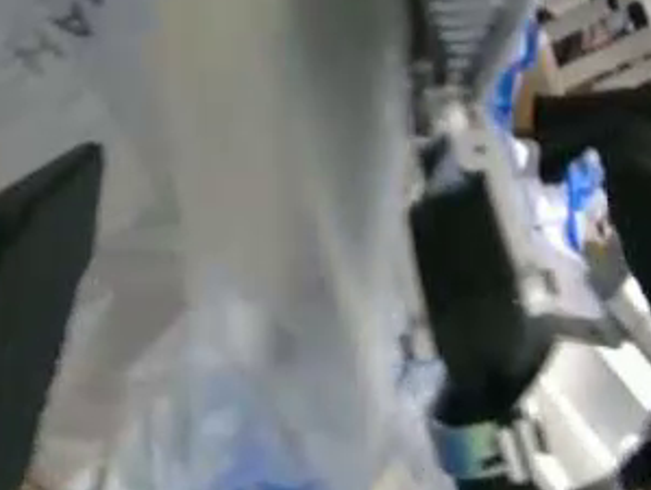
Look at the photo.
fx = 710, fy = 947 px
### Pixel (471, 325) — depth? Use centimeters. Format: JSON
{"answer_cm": 20.4}

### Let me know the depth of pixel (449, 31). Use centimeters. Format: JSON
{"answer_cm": 21.9}

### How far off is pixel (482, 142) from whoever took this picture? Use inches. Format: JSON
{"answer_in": 8.5}

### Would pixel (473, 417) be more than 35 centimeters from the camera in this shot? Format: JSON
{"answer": false}

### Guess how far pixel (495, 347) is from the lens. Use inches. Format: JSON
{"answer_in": 8.0}

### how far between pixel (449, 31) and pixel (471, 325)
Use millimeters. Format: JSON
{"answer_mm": 68}

